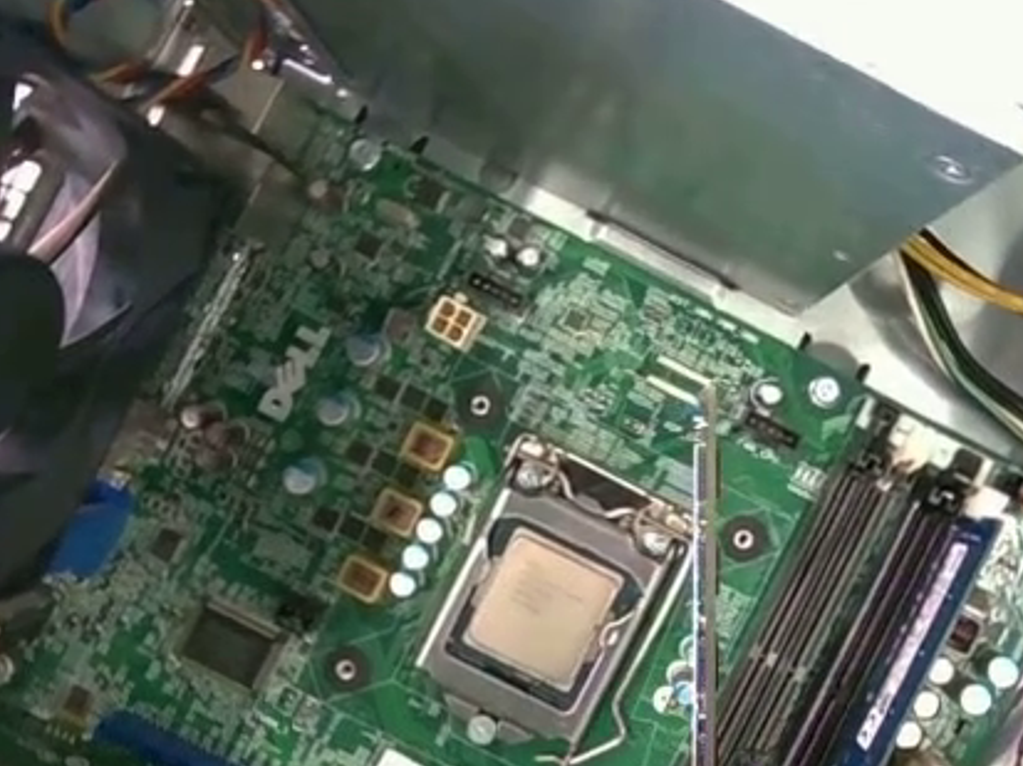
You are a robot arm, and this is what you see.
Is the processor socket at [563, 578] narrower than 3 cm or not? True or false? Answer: False
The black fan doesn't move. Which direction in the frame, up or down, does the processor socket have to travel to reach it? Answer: up
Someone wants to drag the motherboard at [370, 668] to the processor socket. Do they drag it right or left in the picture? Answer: right
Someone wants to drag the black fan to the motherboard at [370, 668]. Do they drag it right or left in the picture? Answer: right
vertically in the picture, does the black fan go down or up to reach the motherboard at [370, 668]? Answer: down
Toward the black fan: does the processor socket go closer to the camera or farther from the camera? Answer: closer
